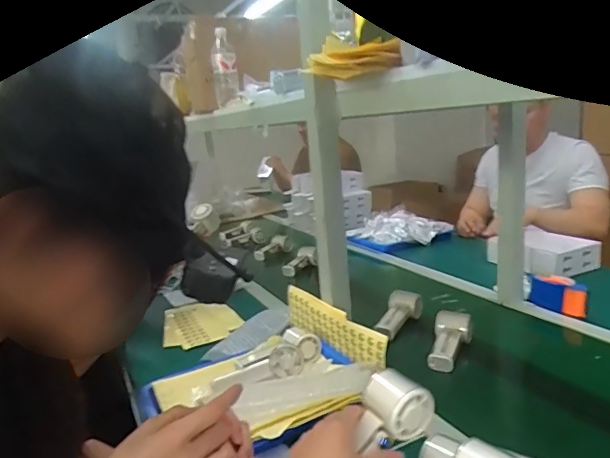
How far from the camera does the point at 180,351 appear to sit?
1.012m

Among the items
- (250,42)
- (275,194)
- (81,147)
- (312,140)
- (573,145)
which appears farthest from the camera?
(275,194)

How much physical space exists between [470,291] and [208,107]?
94.3 cm

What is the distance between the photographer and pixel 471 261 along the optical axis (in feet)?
5.247

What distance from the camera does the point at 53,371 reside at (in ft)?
1.705

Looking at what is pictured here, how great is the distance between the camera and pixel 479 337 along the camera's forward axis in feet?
3.711

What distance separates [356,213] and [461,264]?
0.485 metres

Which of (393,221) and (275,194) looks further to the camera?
(275,194)

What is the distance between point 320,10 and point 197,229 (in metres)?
0.623

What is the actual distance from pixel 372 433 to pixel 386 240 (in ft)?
3.626

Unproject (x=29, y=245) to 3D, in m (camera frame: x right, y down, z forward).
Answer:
(-0.220, 0.013, 0.380)

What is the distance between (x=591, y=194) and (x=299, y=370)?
1.199 metres

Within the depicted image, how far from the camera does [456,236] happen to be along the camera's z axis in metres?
1.643

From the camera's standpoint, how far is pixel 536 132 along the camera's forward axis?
62.59 inches

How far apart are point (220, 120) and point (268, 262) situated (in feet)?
1.629

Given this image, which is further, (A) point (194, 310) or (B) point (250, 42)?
(B) point (250, 42)

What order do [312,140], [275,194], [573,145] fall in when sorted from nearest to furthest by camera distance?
[312,140]
[573,145]
[275,194]

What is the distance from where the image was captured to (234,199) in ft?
7.869

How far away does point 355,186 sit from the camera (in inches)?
77.13

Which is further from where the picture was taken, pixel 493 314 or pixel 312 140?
pixel 493 314

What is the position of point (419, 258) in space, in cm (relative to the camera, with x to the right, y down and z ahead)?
(37.8, 9.8, 157.0)

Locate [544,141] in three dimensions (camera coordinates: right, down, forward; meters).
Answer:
(0.811, -0.297, 1.614)

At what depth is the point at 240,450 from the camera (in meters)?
0.511
